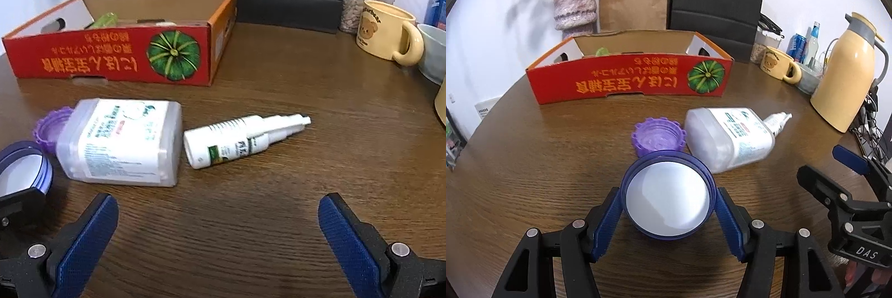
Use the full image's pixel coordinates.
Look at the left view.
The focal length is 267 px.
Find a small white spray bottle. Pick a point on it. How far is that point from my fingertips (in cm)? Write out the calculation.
Where the fingertips would meet: at (221, 192), depth: about 12.9 cm
Small white spray bottle: at (244, 141), depth: about 18.6 cm
Ahead = object depth - fingertip depth = 18.6 - 12.9 = 5.7 cm
Right of the fingertips: about 1.7 cm
Down from the fingertips: about -2.0 cm
Straight-line distance = sqrt(ahead^2 + right^2 + down^2) = sqrt(5.7^2 + 1.7^2 + (-2.0)^2) = 6.3 cm
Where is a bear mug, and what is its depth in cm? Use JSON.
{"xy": [388, 37], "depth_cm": 33.2}
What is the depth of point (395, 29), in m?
0.318
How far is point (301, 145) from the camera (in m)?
0.212
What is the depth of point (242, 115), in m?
0.244
